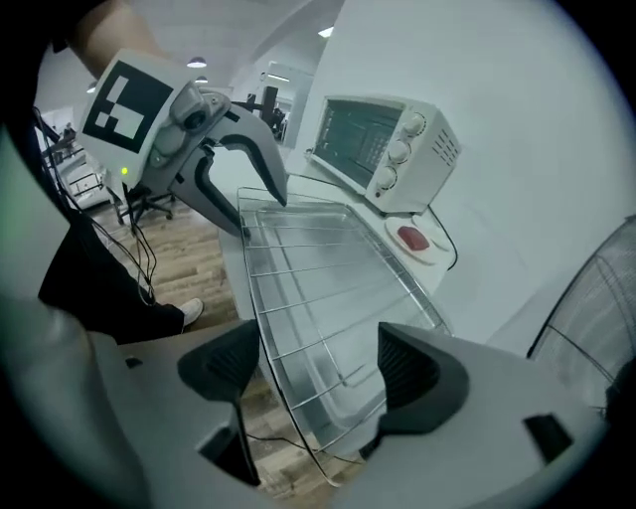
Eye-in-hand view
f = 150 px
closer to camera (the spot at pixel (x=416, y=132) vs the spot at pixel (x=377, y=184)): the spot at pixel (x=416, y=132)
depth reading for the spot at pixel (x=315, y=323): 14.6 centimeters
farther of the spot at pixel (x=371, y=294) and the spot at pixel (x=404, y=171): the spot at pixel (x=404, y=171)
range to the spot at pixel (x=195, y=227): 107.7 centimeters
